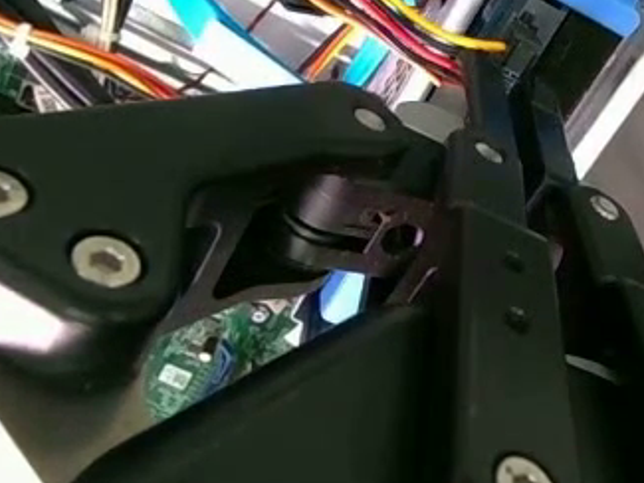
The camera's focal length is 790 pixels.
Let me check the distance from the spot at pixel <129, 359> to the spot at pixel <351, 460>. (in millimeters) Just the number.
22
Distance of the spot at pixel <351, 460> from the lens in millimeters? Just the number.
71
Okay, the spot at pixel <571, 210> versus the spot at pixel <129, 359>: which one's closer to the camera?
spot at pixel <129, 359>
